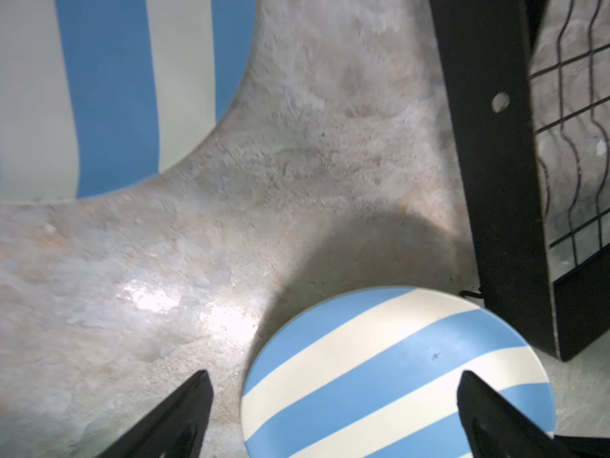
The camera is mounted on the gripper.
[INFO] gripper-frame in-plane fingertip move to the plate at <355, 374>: Right by 1.4 centimeters, then down by 6.2 centimeters.
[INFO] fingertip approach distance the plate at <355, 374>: 4.6 centimeters.
